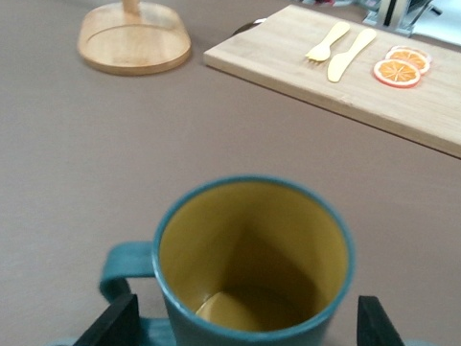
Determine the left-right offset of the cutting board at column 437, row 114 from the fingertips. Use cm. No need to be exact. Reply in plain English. Should be 19 centimeters right.
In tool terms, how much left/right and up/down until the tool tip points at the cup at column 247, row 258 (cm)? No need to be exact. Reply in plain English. 0 centimeters left and 1 centimeter up should do it.
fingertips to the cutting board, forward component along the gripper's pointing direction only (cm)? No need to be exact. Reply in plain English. Around 24 centimeters to go.
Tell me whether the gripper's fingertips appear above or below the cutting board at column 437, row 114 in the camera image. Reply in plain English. In the camera image, the gripper's fingertips are below the cutting board at column 437, row 114.
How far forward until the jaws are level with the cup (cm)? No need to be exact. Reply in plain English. Looks like 5 centimeters.
